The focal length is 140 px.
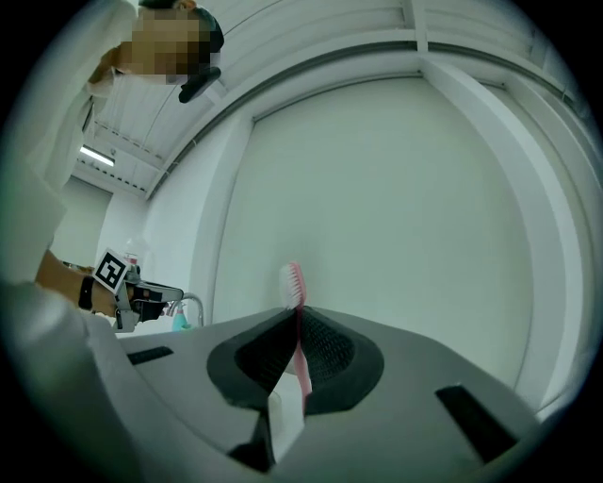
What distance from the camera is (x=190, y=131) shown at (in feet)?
4.19

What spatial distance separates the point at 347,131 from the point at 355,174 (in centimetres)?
31.7

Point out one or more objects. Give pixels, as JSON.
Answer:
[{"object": "pink toothbrush", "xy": [294, 284]}]

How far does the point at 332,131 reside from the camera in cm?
68.4

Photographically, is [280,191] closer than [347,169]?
No

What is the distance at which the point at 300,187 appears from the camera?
2.179ft

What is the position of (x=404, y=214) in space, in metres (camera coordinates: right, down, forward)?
(0.361, -0.087, 0.434)

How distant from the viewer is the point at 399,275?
1.296 ft

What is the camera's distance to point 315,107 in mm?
835

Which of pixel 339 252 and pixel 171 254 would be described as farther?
pixel 171 254

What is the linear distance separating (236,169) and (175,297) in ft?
3.34

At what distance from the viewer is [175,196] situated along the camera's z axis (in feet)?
3.82

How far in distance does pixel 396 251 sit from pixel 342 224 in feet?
0.70

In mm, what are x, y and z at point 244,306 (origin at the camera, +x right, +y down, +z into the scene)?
(-281, 327, 632)

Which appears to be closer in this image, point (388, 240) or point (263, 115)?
point (388, 240)

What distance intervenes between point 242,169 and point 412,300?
1222 mm

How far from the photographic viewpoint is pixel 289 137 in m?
0.83

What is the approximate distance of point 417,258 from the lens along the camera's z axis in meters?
0.38
